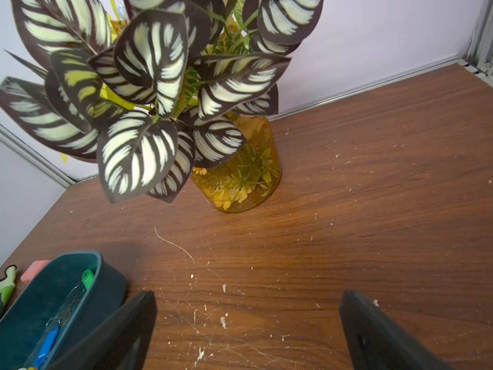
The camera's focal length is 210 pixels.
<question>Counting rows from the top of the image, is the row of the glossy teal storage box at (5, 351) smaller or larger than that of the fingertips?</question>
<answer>larger</answer>
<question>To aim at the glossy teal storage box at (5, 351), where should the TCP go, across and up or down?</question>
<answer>34.4 cm left and 24.5 cm down</answer>
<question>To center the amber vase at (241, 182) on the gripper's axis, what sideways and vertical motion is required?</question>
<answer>0.1 cm left and 4.6 cm down</answer>
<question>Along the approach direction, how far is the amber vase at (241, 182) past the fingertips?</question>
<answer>~21.7 cm</answer>
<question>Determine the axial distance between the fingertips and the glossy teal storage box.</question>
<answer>~10.4 cm</answer>
